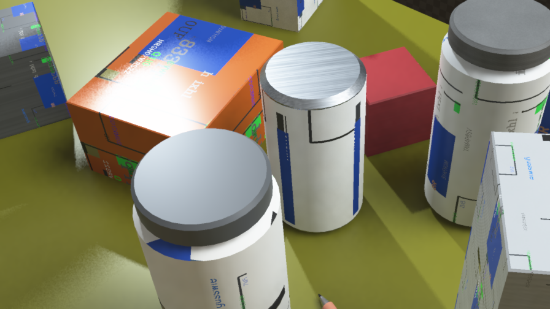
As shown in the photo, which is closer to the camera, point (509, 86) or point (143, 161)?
point (143, 161)

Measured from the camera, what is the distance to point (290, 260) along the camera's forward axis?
1.531 feet

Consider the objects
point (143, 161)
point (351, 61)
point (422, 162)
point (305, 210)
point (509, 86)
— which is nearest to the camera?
point (143, 161)

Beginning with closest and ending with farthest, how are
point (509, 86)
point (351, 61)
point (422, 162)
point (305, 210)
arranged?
point (509, 86) < point (351, 61) < point (305, 210) < point (422, 162)

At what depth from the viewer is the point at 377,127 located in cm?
51.3

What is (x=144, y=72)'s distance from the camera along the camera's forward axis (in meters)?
0.512

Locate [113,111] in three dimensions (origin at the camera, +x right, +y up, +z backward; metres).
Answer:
(-0.114, 0.031, -0.482)

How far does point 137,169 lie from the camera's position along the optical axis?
0.323m

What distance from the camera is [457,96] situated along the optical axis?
1.326 feet

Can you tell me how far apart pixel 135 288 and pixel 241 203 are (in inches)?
7.39

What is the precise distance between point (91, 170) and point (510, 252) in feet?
1.255

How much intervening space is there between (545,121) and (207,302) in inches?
11.76

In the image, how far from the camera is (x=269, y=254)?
32.8 centimetres

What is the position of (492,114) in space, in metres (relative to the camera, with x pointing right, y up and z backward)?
(0.127, 0.023, -0.398)

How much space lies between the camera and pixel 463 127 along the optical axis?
1.360 feet

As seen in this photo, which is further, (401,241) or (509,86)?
(401,241)

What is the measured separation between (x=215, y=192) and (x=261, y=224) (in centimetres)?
2.7

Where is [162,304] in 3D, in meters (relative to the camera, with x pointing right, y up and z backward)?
(-0.059, -0.079, -0.357)

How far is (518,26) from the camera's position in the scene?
0.385 m

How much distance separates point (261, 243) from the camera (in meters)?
0.317

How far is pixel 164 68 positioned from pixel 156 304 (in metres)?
0.176

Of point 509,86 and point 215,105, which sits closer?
point 509,86

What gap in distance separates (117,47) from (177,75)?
18.3 centimetres
